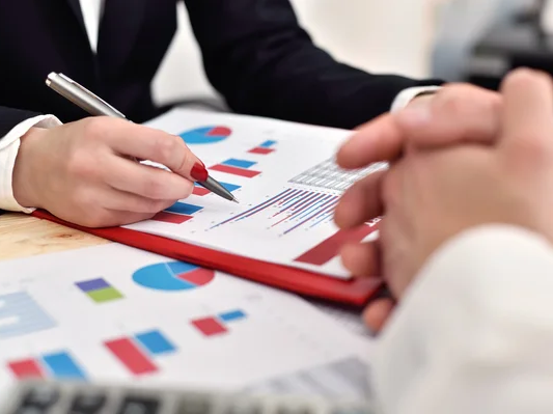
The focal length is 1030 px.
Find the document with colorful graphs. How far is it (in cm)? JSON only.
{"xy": [263, 190], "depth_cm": 79.3}
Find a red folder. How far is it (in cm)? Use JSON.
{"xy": [241, 266], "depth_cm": 67.7}
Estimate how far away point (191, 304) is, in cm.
64.4
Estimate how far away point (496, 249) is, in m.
0.51
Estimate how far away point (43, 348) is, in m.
0.60
